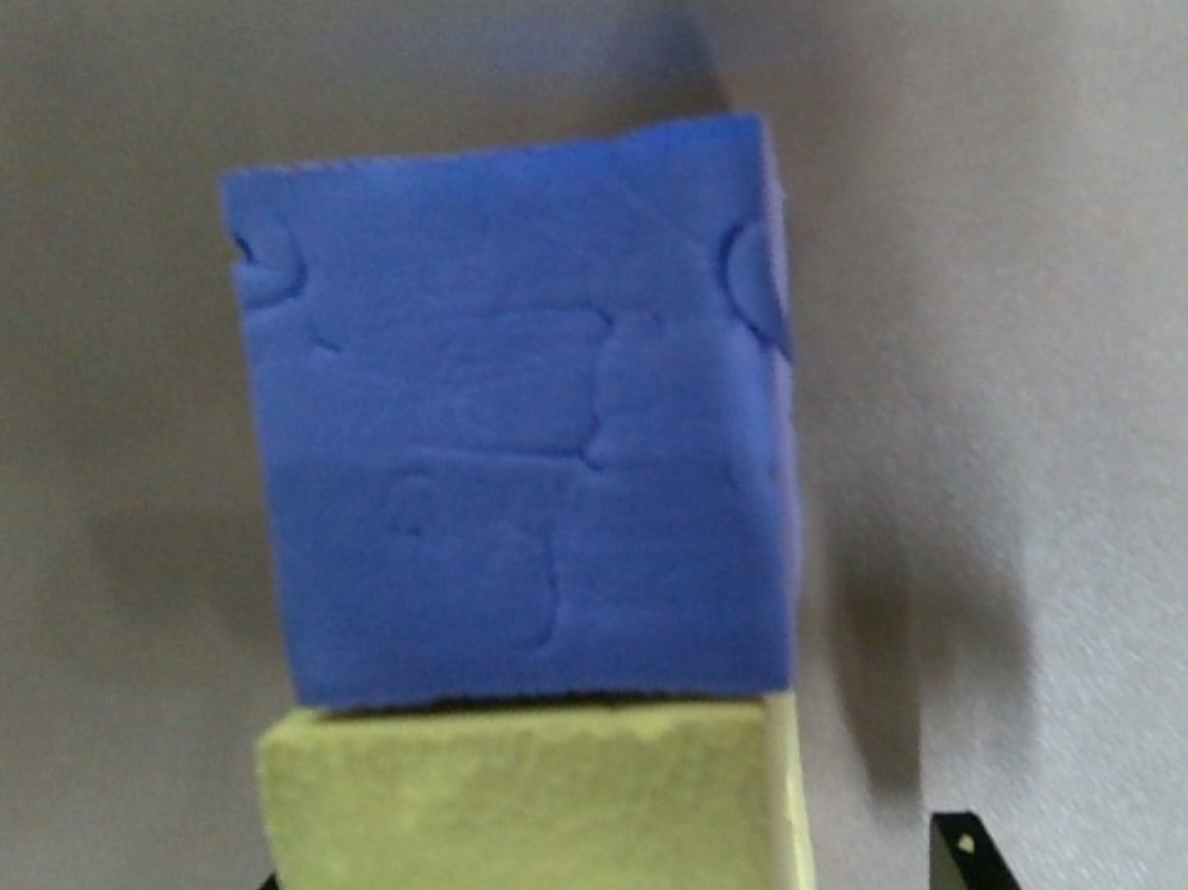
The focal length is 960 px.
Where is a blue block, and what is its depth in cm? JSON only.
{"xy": [520, 352], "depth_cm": 10.3}
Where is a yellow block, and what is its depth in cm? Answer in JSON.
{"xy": [542, 883], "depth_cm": 10.7}
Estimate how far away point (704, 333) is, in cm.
10.0
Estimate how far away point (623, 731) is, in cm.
10.4
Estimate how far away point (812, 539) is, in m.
0.16
